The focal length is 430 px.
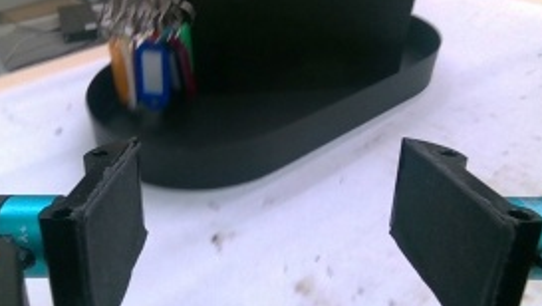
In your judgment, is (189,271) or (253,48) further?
(253,48)

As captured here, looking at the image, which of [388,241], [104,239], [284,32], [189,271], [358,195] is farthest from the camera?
[284,32]

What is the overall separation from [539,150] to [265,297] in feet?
0.689

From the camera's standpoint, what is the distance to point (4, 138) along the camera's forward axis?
0.947 ft

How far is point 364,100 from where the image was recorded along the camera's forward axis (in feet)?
0.971

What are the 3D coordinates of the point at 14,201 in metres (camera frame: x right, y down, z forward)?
(-0.051, 0.010, 0.081)

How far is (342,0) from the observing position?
1.024 ft

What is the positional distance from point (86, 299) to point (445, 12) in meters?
0.514

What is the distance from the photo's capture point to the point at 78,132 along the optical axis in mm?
296

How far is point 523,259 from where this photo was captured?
0.243 feet

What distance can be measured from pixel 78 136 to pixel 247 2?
0.151 meters

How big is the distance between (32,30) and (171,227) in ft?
7.666

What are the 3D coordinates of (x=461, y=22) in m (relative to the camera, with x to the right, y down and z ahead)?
(0.198, -0.135, 0.472)

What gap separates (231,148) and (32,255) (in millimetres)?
164

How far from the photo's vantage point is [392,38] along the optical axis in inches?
13.21

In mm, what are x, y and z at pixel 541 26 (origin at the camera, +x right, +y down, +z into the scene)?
(272, -127, 465)

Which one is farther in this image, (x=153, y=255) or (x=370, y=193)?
(x=370, y=193)

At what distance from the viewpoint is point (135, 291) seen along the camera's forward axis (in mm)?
194

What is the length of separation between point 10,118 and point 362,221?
0.265 meters

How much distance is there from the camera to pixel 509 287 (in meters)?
0.076

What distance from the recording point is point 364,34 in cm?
33.0

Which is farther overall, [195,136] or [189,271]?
[195,136]

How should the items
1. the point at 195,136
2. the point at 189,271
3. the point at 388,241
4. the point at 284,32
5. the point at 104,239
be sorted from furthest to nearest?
the point at 284,32
the point at 195,136
the point at 388,241
the point at 189,271
the point at 104,239
